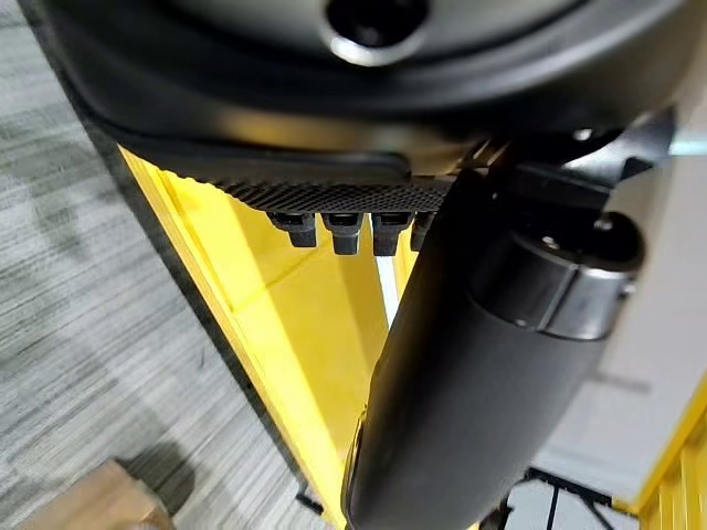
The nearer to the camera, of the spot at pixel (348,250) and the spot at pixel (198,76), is the spot at pixel (198,76).
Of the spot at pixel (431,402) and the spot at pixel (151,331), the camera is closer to the spot at pixel (431,402).
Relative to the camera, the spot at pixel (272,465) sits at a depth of 1116 mm.
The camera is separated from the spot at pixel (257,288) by 650 mm.
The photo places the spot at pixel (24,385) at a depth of 537 mm.
